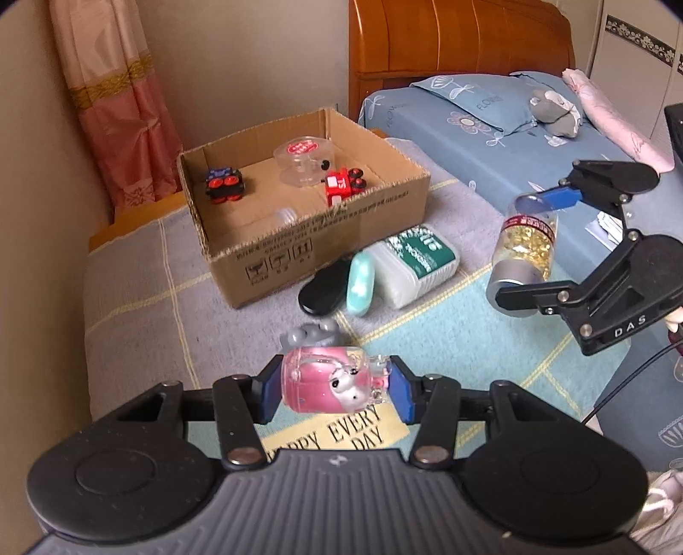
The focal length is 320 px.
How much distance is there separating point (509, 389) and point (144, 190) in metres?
0.87

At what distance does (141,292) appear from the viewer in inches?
12.91

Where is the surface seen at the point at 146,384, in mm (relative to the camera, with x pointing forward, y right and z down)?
(260, -188, 96)

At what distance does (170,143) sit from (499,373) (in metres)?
0.96

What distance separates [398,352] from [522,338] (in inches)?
5.40

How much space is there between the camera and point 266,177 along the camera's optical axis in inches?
17.31

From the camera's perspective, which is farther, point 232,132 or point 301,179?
point 232,132

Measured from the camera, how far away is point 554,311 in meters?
0.15

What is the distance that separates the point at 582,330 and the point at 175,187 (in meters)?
0.91

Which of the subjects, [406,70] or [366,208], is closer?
[366,208]

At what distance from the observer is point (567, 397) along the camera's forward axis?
24.2cm

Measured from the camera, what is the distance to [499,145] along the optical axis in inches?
30.58

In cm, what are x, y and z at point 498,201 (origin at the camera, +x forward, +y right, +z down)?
(69.7, 39.6, -21.1)

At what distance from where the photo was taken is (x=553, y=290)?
15.1 centimetres

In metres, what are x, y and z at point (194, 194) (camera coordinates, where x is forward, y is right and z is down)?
(0.411, -0.207, -0.133)

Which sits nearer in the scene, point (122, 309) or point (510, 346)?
point (510, 346)

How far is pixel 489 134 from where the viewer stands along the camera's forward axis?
2.687 ft

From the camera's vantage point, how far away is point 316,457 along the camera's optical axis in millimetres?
61

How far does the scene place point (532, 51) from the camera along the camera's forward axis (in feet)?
3.70

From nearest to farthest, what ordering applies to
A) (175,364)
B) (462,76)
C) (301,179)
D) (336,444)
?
(336,444) < (175,364) < (301,179) < (462,76)

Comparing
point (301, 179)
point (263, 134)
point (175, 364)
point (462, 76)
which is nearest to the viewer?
point (175, 364)

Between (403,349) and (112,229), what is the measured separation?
1.493 ft

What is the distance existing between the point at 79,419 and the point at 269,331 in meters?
0.29
